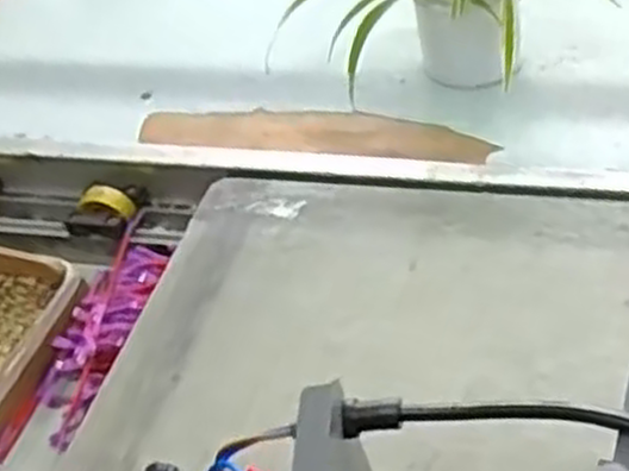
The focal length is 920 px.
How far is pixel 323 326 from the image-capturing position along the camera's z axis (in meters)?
0.659

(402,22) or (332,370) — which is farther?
(402,22)

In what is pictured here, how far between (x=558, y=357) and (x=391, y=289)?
0.131 metres

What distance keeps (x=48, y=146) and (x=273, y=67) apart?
8.21 inches

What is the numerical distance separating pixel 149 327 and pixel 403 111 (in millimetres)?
280

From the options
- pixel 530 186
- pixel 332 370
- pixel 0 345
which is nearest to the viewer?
pixel 332 370

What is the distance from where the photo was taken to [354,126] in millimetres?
802

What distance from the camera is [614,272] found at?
0.632m

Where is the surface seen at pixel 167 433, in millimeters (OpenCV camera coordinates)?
(-92, 127, 631)

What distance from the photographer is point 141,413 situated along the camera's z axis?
2.128 feet

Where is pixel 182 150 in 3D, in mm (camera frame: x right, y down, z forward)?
(-110, -74, 819)

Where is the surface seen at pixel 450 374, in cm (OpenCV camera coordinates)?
(9.1, 9.2, 61.3)

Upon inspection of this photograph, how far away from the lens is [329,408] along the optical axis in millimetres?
441

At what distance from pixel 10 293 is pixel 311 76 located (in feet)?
1.014

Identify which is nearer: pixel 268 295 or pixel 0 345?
pixel 268 295

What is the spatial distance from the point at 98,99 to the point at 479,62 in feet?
1.203

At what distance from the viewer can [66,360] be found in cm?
76.5

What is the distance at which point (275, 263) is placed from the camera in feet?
2.340

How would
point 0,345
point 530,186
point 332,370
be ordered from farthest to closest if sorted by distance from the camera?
point 0,345 → point 530,186 → point 332,370

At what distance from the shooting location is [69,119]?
2.930ft

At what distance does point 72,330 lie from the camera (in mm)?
783

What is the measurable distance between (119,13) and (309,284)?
1.581 ft

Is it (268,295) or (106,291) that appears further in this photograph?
(106,291)
